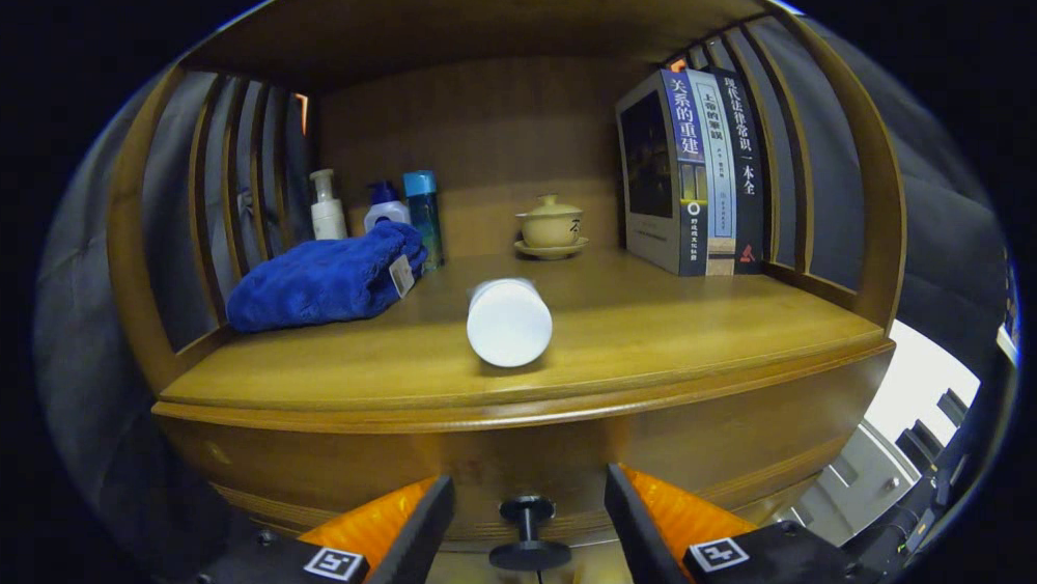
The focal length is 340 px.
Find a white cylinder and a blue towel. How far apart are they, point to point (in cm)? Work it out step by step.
White cylinder: at (508, 326), depth ≈ 14.4 cm
Blue towel: at (324, 284), depth ≈ 22.7 cm
Gap in the image plane ≈ 15.5 cm
Depth gap = 22.7 - 14.4 = 8.3 cm
Straight-line distance = √(gap in the image plane² + depth gap²) = √(15.5² + 8.3²) = 17.6 cm
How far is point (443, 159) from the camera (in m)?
0.392
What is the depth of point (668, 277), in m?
0.285
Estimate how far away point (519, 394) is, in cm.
14.0
